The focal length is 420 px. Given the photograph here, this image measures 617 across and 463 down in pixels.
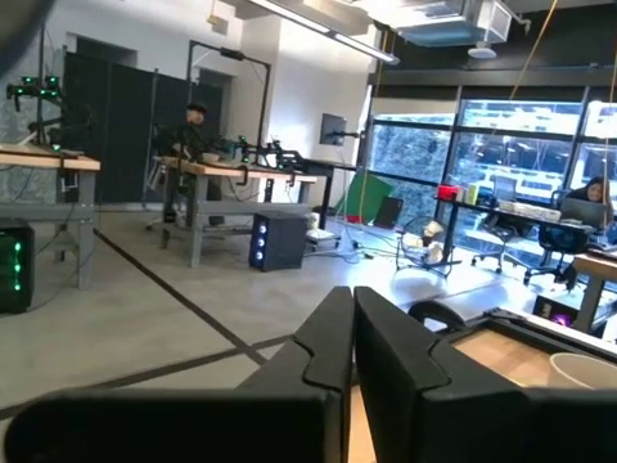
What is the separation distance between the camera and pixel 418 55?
198.07 inches

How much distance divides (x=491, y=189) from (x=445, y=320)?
392.6 cm

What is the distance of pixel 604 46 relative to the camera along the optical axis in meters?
3.69

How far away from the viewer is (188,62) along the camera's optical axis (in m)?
4.67

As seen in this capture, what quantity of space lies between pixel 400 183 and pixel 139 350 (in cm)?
383.6

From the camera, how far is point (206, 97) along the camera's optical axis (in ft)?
15.45

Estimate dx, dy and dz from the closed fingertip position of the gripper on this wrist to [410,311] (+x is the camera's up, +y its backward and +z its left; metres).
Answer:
(-0.124, -0.635, -0.172)

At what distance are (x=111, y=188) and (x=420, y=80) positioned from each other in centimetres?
376.1

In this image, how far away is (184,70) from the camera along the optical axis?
471.3cm

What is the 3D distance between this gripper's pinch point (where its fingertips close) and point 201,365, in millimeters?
2134

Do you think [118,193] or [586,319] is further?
[118,193]

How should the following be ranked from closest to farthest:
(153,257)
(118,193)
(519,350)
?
(519,350) < (153,257) < (118,193)

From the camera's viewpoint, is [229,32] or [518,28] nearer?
[518,28]

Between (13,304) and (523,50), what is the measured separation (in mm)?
4815

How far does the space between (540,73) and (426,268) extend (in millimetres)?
2237

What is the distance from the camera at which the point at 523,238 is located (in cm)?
391.6

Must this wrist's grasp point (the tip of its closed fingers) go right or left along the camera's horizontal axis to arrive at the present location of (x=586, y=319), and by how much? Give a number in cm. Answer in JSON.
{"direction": "right", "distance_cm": 114.3}

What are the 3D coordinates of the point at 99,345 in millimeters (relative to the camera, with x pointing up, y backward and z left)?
(-580, -2125, 1064)

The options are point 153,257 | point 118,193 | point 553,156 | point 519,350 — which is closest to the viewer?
point 519,350

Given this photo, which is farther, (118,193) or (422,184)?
(422,184)

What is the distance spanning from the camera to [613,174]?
12.058ft

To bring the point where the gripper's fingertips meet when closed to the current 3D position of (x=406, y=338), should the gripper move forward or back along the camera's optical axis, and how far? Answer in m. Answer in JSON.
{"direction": "back", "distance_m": 0.035}

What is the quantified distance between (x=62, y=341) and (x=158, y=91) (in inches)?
127.73

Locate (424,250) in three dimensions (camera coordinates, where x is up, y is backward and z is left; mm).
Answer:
(-190, -4213, -1186)

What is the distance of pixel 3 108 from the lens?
3109 mm

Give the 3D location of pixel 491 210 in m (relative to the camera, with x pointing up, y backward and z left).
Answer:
(0.194, -3.762, -1.675)

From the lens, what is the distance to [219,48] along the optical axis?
15.034 feet
